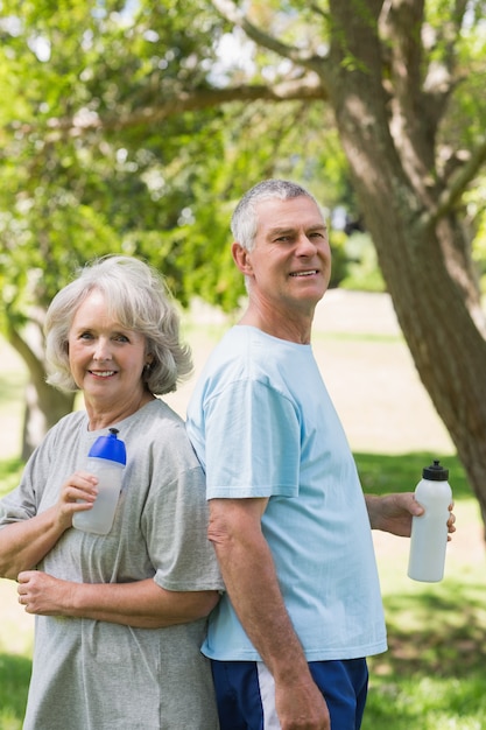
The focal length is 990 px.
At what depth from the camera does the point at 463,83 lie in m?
6.09

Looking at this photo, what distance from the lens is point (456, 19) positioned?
4.88m

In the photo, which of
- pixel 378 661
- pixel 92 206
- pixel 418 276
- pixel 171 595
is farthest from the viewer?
pixel 92 206

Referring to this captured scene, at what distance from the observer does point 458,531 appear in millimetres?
10469

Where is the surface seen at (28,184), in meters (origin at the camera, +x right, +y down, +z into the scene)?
(-1.48, -1.24, 6.82)

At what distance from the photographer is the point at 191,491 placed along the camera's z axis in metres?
2.12

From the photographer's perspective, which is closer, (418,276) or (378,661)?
(418,276)

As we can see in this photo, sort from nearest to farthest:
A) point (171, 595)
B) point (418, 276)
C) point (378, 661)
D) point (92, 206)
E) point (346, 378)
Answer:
point (171, 595)
point (418, 276)
point (378, 661)
point (92, 206)
point (346, 378)

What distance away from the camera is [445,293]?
514cm

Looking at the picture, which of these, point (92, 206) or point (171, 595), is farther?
point (92, 206)

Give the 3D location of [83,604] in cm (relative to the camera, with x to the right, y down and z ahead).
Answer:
(-34, 52, 214)

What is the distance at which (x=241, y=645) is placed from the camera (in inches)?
83.0

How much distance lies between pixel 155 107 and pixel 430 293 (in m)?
2.59

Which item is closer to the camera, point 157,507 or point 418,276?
point 157,507

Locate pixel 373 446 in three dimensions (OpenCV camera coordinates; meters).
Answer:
(2.14, 1.33, 16.23)

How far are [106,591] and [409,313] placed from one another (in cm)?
334

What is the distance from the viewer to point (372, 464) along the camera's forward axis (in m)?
13.9

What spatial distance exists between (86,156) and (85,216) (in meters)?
0.80

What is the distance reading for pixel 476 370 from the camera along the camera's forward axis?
203 inches

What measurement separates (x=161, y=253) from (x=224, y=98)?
118 cm

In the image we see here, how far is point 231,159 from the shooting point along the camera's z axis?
7.99 meters

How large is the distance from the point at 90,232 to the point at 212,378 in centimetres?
497

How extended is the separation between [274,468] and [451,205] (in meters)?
3.17
